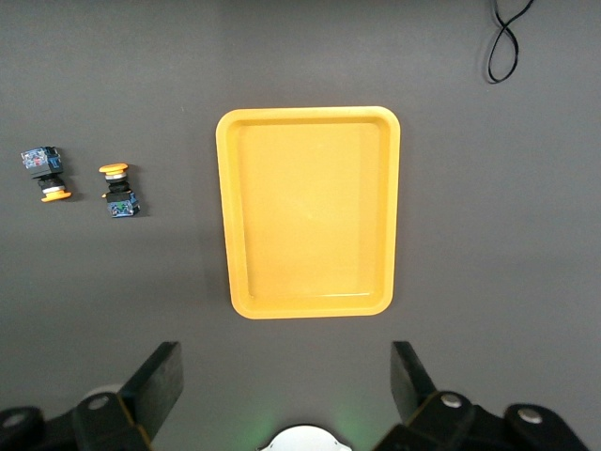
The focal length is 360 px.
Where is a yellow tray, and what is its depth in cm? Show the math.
Position in the image: (310, 174)
Opposite edges: (307, 108), (312, 317)
Apparent size = √((312 − 307)² + (317 − 108)²) = 209 px
Physical size ≈ 33.7 cm
Distance = focal length × physical size / apparent size = 360 × 33.7 / 209 = 58.0 cm
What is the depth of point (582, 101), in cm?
54.6
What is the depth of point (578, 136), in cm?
56.0
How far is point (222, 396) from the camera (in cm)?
68.4
